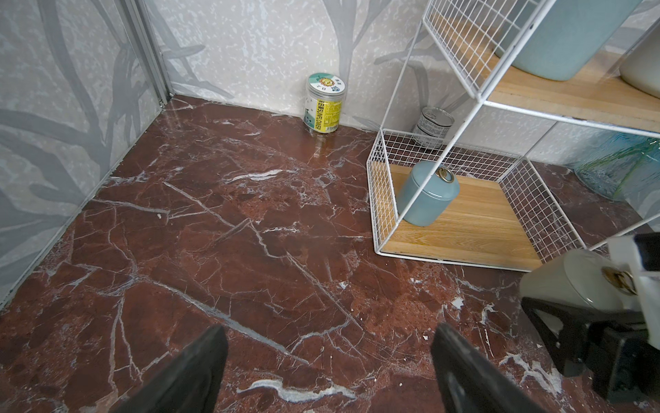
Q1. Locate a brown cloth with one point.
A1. Not visible

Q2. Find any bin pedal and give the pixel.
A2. Not in view

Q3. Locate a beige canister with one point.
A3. (x=560, y=282)

